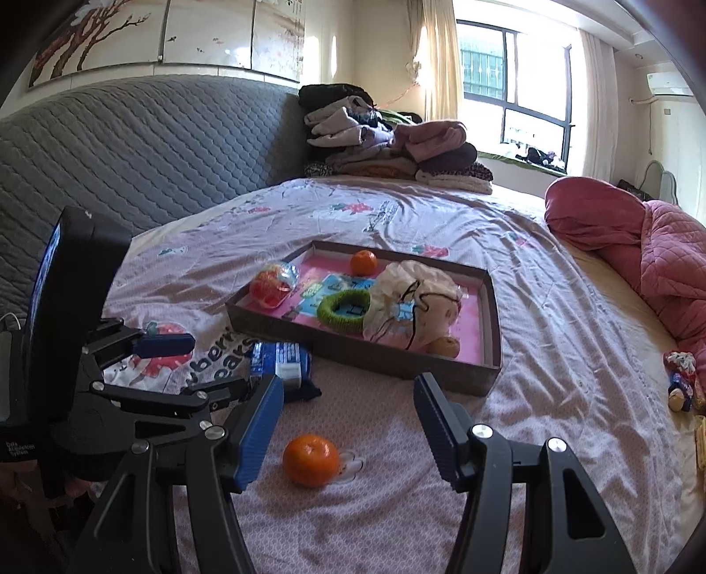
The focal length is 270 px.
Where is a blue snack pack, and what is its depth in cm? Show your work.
Position in the image: (287, 361)
Opposite edges: (250, 372), (310, 372)
Span in the image = 310 − 250 = 60 px
Physical span ≈ 5.1 cm
Depth = focal length × physical span / span in the image = 270 × 5.1 / 60 = 22.9 cm
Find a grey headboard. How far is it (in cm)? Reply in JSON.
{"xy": [150, 152], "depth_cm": 56.4}
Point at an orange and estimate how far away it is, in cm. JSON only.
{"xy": [309, 459], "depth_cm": 15.7}
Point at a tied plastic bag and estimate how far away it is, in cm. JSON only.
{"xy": [415, 301], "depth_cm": 23.7}
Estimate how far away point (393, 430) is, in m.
0.20
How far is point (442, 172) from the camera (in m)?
1.12
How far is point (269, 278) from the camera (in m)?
0.31
